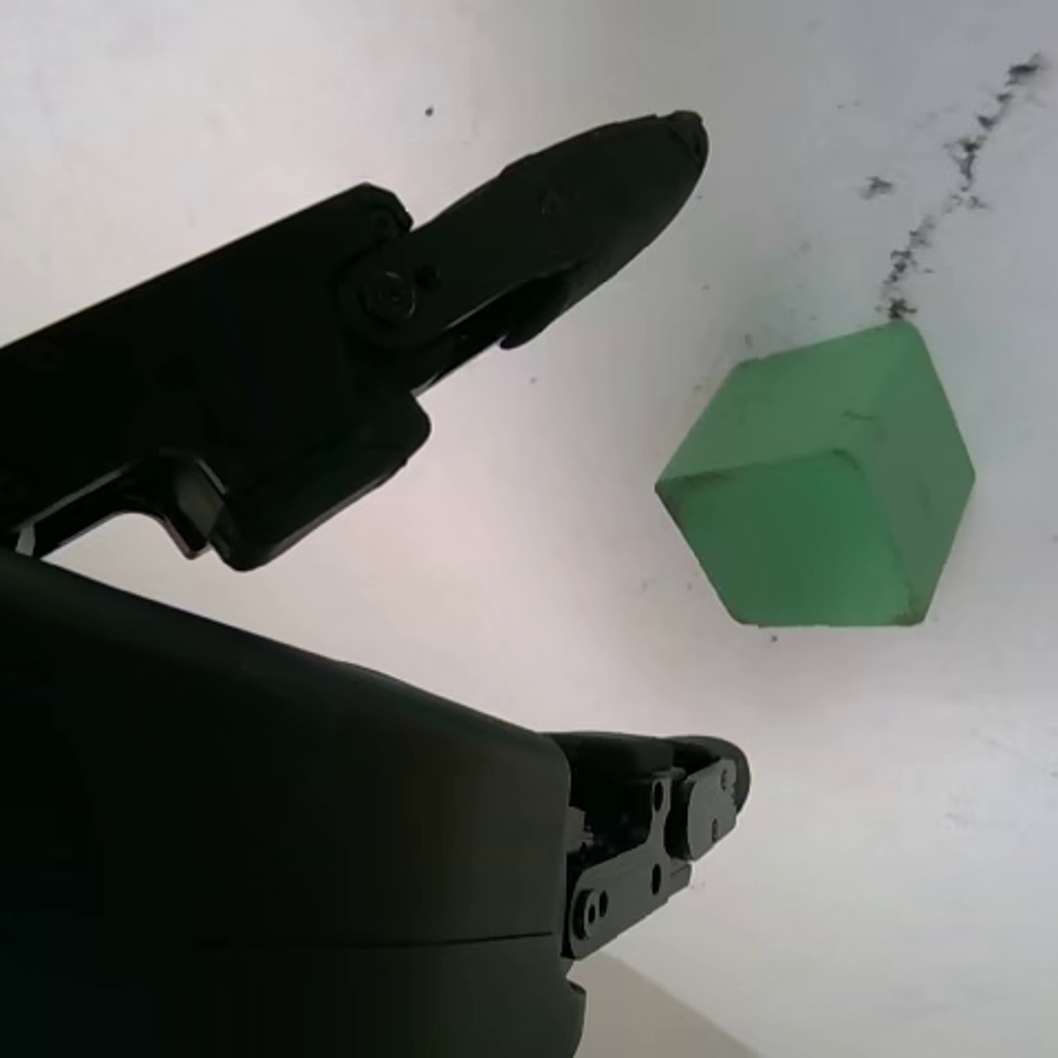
**Can you estimate how wide the green block actually is?
[A] 4.5 centimetres [B] 6.9 centimetres [C] 16.3 centimetres [D] 10.6 centimetres**
B

**Depth to the green block, please.
[A] 17.2 centimetres [B] 25.3 centimetres [C] 11.6 centimetres [D] 37.2 centimetres**
A

